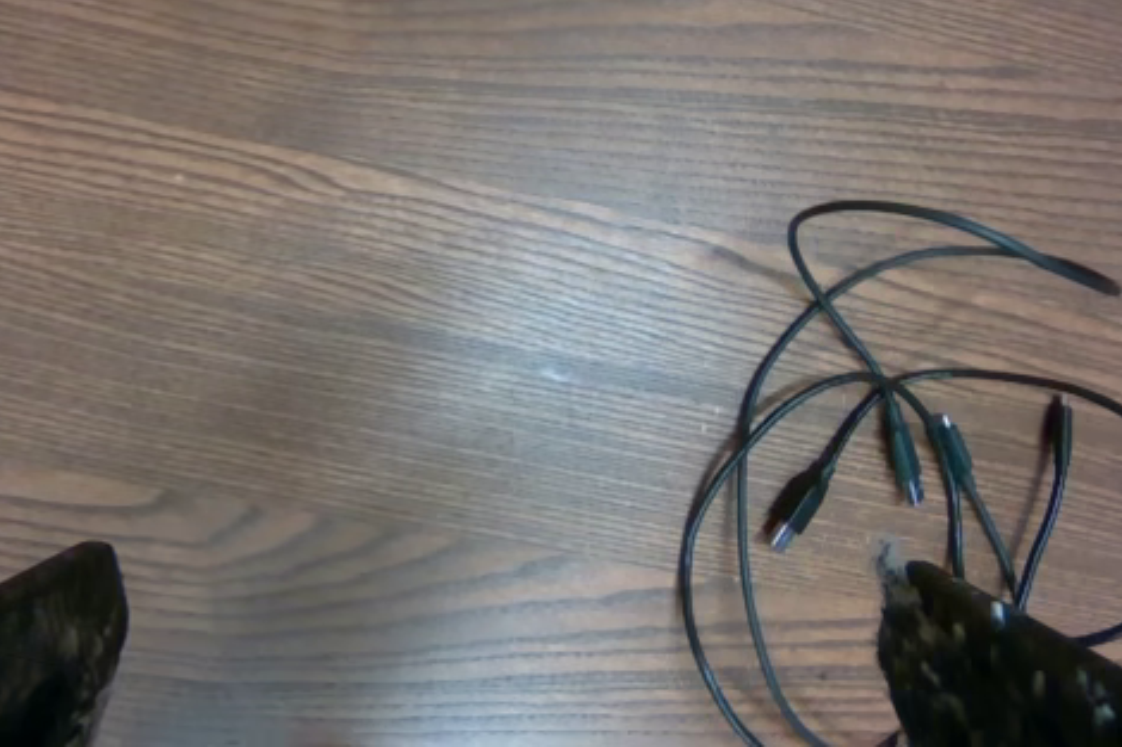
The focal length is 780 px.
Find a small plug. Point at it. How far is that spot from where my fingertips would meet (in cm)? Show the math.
Where the fingertips would meet: at (508, 593), depth ~ 9.5 cm
Small plug: at (803, 495), depth ~ 36.8 cm
Forward = object depth - fingertip depth = 36.8 - 9.5 = 27.3 cm
Right of the fingertips ~ 13.7 cm
Down from the fingertips ~ 5.0 cm
Straight-line distance = sqrt(forward**2 + right**2 + down**2) = sqrt(27.3**2 + 13.7**2 + 5.0**2) = 31.0 cm
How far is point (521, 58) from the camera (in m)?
0.373
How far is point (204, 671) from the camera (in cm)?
34.0
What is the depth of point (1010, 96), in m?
0.401
